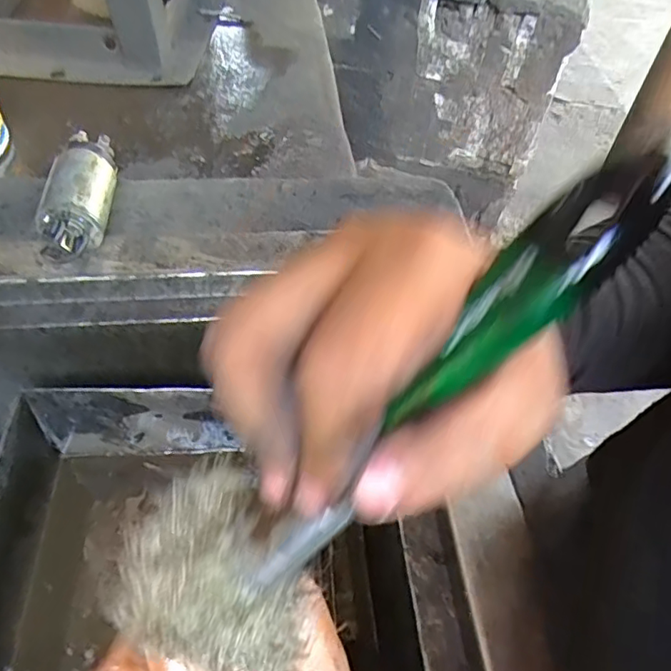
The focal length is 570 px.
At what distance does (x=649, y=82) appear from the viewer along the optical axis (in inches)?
56.90

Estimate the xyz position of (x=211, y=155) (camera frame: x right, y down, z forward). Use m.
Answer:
(-0.176, -0.255, 0.811)

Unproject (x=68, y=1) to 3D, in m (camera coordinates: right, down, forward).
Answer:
(-0.505, -0.631, 1.078)

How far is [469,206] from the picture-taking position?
1.61m

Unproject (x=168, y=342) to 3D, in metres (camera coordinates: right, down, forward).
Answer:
(-0.150, 0.007, 0.511)

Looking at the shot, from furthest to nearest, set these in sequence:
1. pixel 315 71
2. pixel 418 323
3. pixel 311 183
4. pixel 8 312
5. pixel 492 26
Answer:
pixel 492 26 > pixel 315 71 > pixel 311 183 > pixel 8 312 > pixel 418 323

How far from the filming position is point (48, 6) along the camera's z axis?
3.509 feet

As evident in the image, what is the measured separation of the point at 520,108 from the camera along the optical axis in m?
1.40

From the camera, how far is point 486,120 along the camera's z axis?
1.44 m

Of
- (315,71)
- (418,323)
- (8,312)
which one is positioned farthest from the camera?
(315,71)

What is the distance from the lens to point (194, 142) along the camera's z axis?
2.719 ft

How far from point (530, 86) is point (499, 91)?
2.82 inches

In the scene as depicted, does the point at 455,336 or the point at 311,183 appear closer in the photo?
the point at 455,336

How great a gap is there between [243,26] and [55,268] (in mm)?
786

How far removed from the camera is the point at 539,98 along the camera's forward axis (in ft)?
4.52

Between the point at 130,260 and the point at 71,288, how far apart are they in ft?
0.18

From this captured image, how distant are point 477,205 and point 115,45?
1.04 m

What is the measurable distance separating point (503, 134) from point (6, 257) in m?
1.27

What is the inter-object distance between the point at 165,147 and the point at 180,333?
16.67 inches

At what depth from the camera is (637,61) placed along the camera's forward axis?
240.0cm

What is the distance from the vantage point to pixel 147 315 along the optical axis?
0.49 m

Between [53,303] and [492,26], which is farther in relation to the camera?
[492,26]

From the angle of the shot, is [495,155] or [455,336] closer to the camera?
[455,336]
